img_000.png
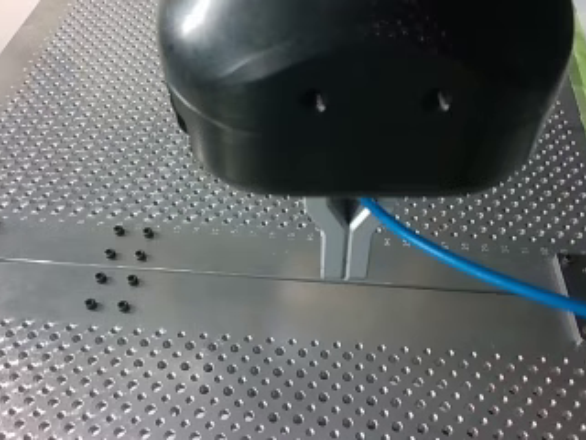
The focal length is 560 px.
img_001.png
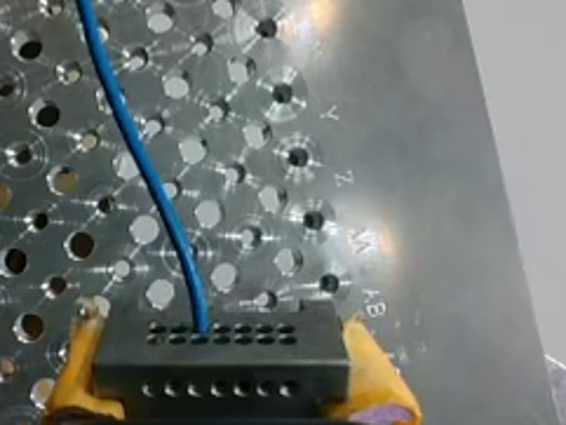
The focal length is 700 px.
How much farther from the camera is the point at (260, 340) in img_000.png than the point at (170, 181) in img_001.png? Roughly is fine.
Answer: 11 inches
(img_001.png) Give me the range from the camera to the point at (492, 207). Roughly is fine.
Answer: 9 inches
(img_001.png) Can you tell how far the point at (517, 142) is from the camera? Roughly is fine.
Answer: 9 inches
